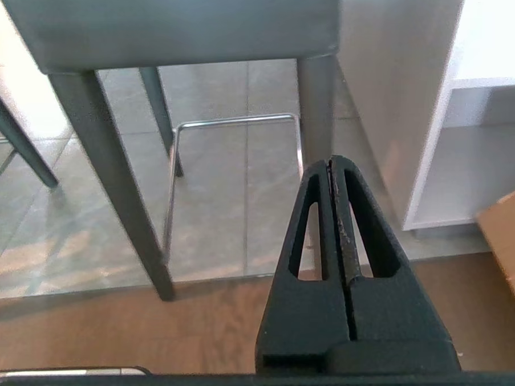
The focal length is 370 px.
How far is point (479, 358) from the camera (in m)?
0.70
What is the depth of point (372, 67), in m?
0.94
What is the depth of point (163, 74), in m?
1.52
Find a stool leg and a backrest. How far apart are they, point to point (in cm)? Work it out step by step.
Stool leg: at (78, 88), depth ≈ 46.8 cm
Backrest: at (98, 21), depth ≈ 40.9 cm
Difference across the image ≈ 8.4 cm
Depth difference = 46.8 − 40.9 = 5.9 cm
Total distance = √(difference across the image² + depth difference²) = √(8.4² + 5.9²) = 10.3 cm
